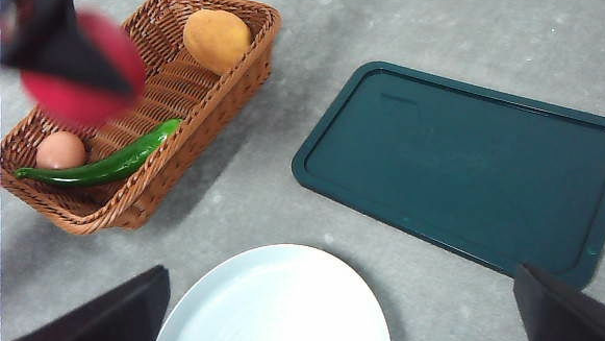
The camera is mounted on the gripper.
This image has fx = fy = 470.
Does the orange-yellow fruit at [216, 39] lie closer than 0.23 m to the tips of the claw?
no

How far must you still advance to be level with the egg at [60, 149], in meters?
0.342 m

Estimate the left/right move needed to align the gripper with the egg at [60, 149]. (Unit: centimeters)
left 28.0 cm

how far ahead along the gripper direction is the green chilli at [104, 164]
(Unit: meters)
0.325 m

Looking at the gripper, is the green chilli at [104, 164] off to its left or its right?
left

